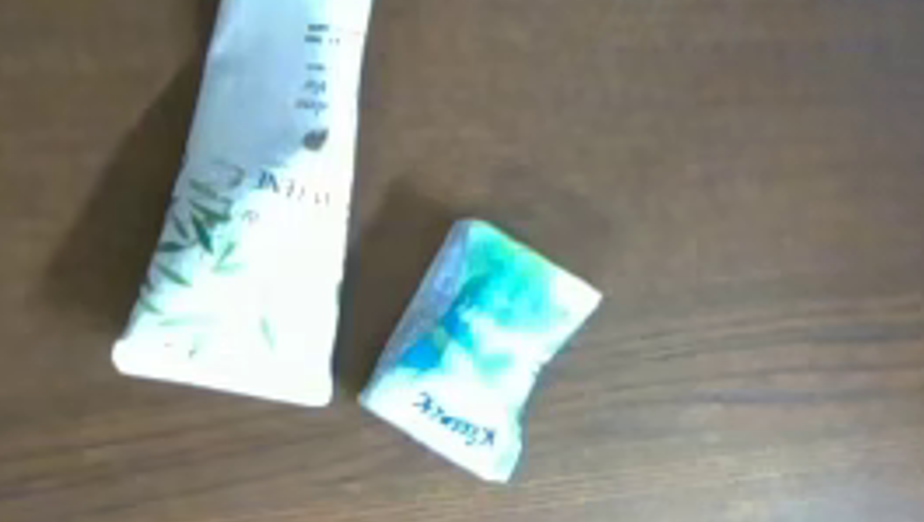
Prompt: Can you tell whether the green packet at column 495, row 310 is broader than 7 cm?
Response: no

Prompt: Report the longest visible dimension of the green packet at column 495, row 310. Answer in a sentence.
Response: The overall length of the green packet at column 495, row 310 works out to 7.1 cm.

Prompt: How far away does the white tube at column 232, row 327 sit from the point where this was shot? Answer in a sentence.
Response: Judging by eye, the white tube at column 232, row 327 is 35.4 cm from the camera.

